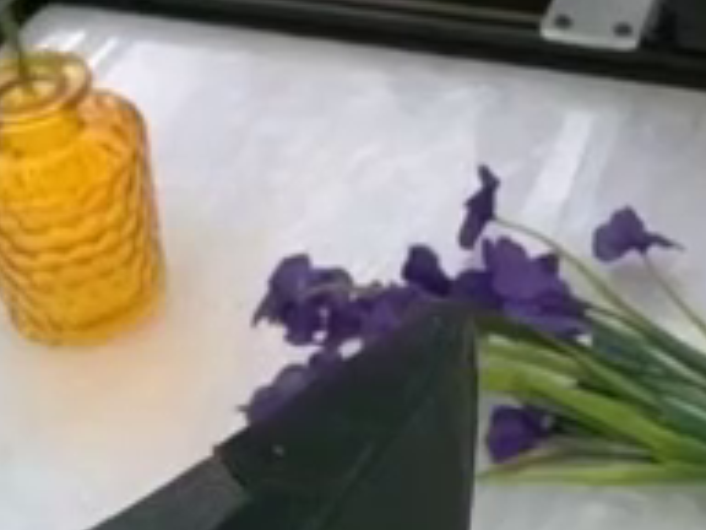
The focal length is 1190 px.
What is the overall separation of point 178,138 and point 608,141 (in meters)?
0.203

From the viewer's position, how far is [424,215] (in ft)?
1.713

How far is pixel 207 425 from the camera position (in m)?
0.450

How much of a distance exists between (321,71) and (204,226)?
0.125 meters

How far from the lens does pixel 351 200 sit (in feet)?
1.755

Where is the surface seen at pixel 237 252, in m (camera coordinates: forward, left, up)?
(0.519, 0.046, 0.006)

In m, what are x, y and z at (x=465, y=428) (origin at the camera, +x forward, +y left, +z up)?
(0.102, -0.010, -0.014)

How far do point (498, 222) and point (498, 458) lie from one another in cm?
12.9

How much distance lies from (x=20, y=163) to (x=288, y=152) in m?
0.150

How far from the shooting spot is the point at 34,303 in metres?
0.480

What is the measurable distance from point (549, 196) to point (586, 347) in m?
0.133

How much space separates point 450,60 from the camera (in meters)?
0.610

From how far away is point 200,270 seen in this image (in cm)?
51.3

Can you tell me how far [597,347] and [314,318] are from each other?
0.315 feet

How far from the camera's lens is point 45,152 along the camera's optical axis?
0.449 m

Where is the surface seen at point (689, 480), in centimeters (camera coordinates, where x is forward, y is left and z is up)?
(39.0, -11.2, -7.2)

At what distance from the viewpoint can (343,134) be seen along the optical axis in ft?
1.882

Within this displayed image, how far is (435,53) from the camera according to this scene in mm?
616
